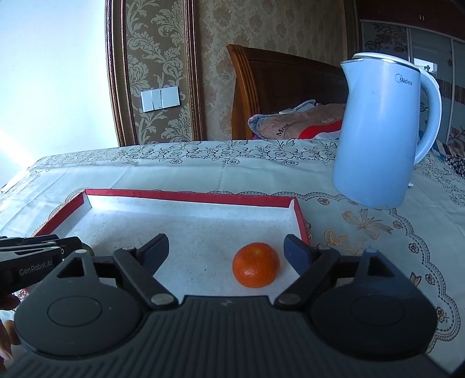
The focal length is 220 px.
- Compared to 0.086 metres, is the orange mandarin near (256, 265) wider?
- nope
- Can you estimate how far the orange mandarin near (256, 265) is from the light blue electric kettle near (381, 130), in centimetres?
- 25.2 centimetres
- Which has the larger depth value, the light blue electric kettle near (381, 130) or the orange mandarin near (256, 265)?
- the light blue electric kettle
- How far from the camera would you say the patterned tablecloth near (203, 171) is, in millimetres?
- 405 millimetres
